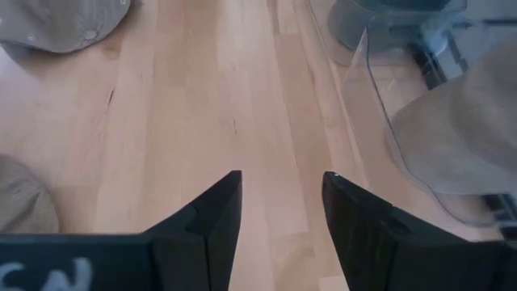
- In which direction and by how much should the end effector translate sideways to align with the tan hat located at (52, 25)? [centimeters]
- left 30.3 centimeters
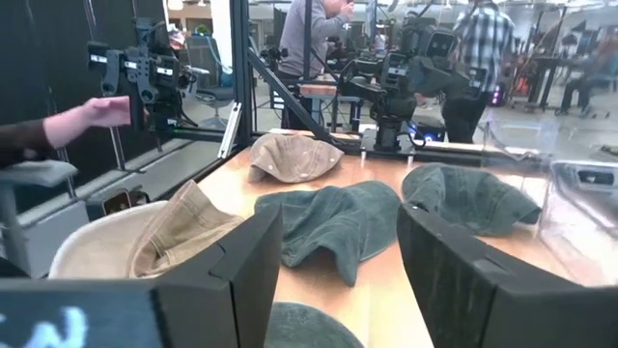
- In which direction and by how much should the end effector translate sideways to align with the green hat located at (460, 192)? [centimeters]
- right 22.6 centimeters
